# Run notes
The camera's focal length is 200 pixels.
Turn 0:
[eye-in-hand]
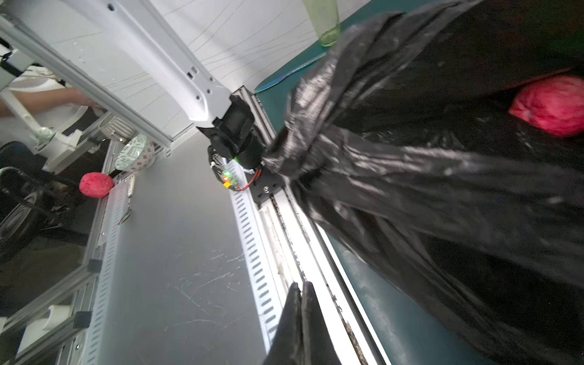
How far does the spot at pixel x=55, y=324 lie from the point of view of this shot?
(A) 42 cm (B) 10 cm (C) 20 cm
(A) 42 cm
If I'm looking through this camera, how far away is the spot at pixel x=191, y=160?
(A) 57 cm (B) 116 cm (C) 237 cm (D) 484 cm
(A) 57 cm
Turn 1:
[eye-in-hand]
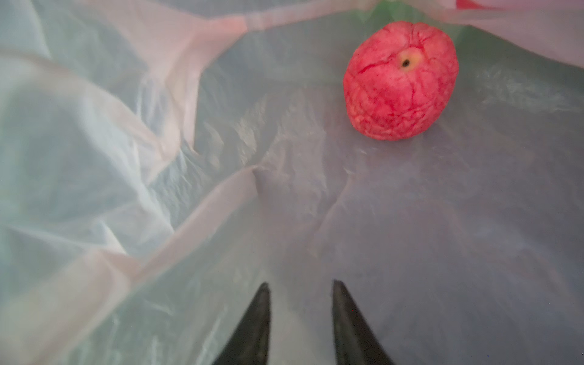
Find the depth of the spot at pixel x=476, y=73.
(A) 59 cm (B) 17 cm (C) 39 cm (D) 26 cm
(B) 17 cm
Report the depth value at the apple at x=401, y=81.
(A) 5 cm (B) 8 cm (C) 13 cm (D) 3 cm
(C) 13 cm
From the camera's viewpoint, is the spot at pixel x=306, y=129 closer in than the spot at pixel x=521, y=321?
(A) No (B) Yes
(A) No
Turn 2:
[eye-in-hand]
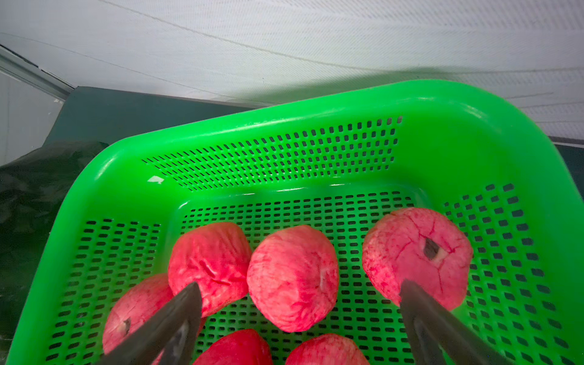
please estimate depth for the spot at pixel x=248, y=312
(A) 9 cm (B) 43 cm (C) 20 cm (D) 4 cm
(C) 20 cm
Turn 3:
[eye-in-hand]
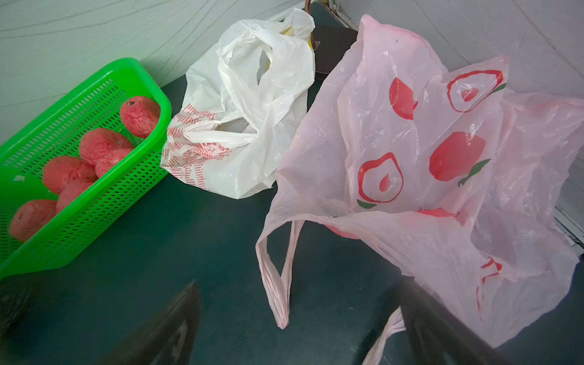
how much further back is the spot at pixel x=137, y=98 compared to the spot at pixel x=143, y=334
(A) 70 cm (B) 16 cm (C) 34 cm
(C) 34 cm
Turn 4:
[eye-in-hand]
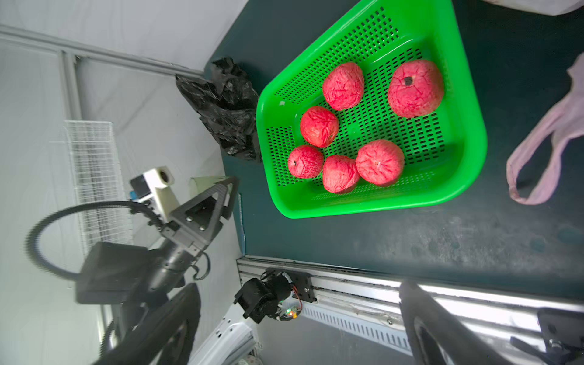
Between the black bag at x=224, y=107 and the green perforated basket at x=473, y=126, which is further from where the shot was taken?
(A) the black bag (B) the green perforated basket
(A) the black bag
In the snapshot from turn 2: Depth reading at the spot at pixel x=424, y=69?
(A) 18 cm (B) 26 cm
(A) 18 cm
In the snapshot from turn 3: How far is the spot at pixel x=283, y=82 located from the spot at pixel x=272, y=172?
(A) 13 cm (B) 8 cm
(A) 13 cm
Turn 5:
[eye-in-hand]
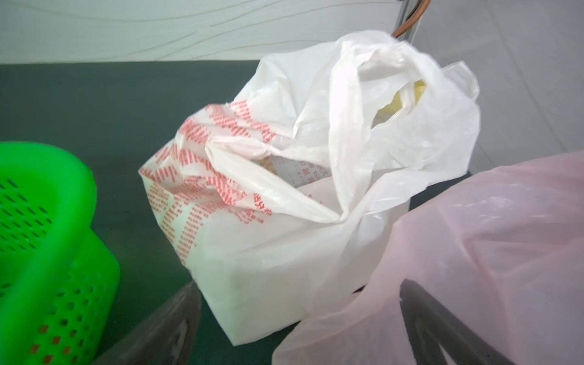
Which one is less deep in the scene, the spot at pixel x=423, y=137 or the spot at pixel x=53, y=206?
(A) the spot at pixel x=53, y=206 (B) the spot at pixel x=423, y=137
(A) the spot at pixel x=53, y=206
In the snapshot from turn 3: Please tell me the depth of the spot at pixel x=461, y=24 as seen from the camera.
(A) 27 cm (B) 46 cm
(A) 27 cm
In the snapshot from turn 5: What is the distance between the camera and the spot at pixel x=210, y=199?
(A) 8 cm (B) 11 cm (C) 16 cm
(C) 16 cm
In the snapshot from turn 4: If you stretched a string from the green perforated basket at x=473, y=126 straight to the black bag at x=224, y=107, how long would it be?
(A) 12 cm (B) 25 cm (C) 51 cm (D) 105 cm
(C) 51 cm
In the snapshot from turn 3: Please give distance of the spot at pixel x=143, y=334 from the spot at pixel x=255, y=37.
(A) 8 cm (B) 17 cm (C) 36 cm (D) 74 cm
(C) 36 cm
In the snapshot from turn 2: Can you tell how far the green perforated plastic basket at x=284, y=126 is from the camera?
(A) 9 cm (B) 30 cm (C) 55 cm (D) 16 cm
(D) 16 cm
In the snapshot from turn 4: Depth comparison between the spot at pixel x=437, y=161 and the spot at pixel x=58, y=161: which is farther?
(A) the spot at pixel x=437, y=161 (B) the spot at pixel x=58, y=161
(B) the spot at pixel x=58, y=161
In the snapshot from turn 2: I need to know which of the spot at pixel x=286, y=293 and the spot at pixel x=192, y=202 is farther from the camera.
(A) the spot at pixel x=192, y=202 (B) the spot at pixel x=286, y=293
(A) the spot at pixel x=192, y=202
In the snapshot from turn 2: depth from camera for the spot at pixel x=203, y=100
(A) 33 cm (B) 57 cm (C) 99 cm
(A) 33 cm
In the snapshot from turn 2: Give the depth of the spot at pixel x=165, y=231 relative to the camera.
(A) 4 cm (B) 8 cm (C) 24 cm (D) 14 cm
(C) 24 cm
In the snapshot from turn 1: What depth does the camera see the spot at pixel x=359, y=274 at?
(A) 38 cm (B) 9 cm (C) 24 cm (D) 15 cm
(D) 15 cm
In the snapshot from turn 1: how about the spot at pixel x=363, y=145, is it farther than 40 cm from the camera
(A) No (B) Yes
(A) No
